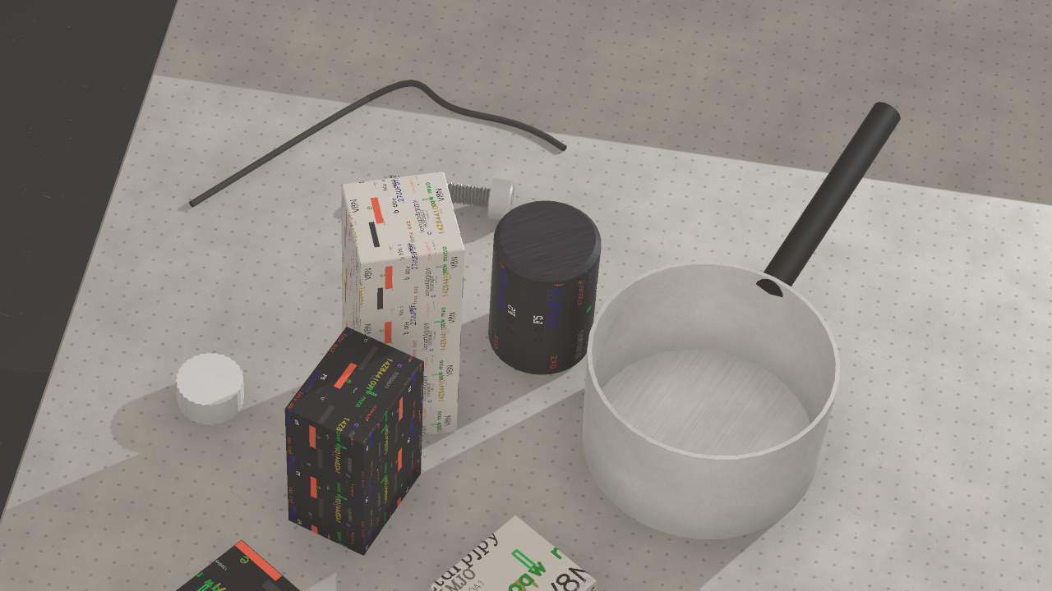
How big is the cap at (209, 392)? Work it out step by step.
True span ~ 5.1 cm
Edge pixels: (207, 353), (212, 424)
Span in the image = sqrt((212 - 207)**2 + (424 - 353)**2) = 71 px
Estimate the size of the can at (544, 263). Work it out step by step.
True span ~ 12.5 cm
Edge pixels: (536, 373), (550, 201)
Span in the image = sqrt((550 - 536)**2 + (373 - 201)**2) = 173 px
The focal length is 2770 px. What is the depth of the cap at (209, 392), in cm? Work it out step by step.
Distance from the camera = focal length * true span / span in the image = 2770 * 5.1 / 71 = 199.0 cm
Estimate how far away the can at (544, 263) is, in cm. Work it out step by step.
Distance from the camera = focal length * true span / span in the image = 2770 * 12.5 / 173 = 200.1 cm
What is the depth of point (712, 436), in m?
1.924
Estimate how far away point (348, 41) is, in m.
2.159
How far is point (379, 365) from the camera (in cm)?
179.5
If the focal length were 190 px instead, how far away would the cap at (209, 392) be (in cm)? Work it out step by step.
Distance from the camera = focal length * true span / span in the image = 190 * 5.1 / 71 = 13.6 cm
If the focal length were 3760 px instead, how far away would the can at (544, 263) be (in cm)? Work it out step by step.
Distance from the camera = focal length * true span / span in the image = 3760 * 12.5 / 173 = 271.7 cm
